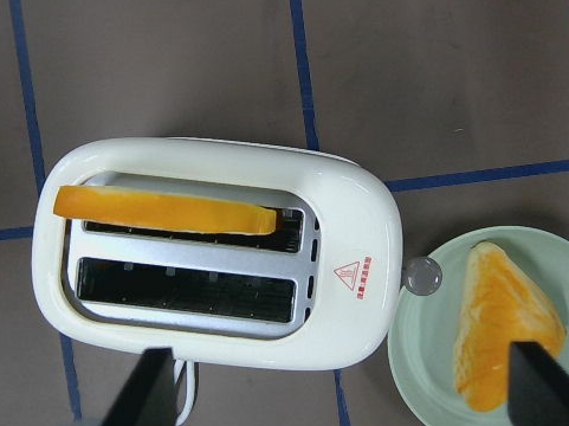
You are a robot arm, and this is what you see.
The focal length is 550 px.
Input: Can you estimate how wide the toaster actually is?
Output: About 0.131 m.
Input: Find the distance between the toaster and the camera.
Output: About 0.326 m.
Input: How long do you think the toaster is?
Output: About 0.219 m.
